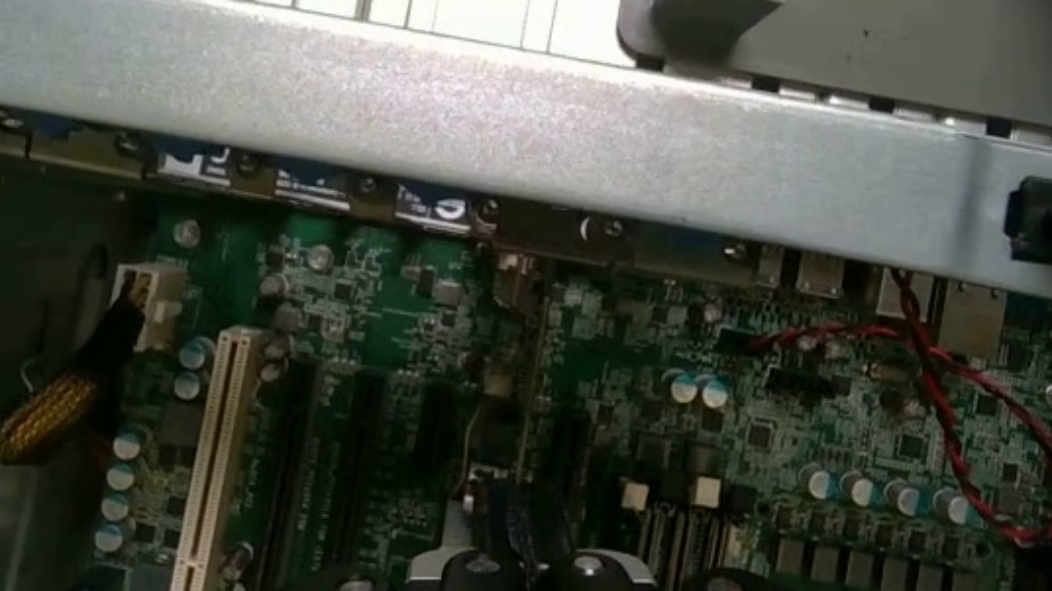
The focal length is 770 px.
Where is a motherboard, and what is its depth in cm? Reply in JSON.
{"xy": [428, 364], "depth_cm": 23.5}
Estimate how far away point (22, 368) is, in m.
0.193
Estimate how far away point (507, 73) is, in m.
0.086
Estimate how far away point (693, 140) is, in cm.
8.6
